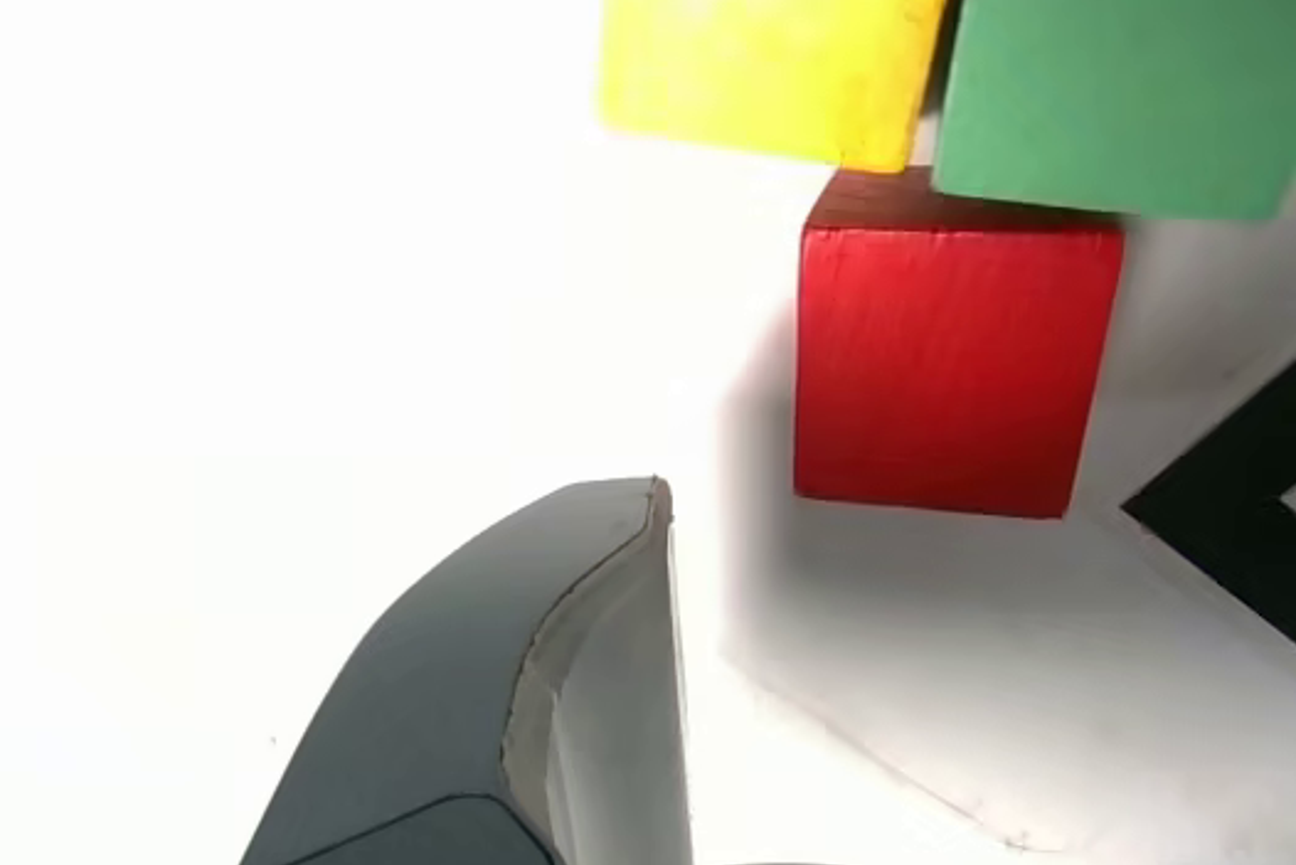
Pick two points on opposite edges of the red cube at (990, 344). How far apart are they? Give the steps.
True size: about 4.0 cm
Edges: (796, 327), (1102, 354)
Size in the image = sqrt((1102 - 796)^2 + (354 - 327)^2) = 307 px
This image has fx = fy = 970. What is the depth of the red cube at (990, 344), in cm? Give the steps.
Distance = focal length * true size / size in the image = 970 * 4.0 / 307 = 12.6 cm
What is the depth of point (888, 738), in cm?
21.8
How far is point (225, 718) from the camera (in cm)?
27.6
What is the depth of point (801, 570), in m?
0.200
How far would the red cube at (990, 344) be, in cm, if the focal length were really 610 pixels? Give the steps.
Distance = focal length * true size / size in the image = 610 * 4.0 / 307 = 7.9 cm
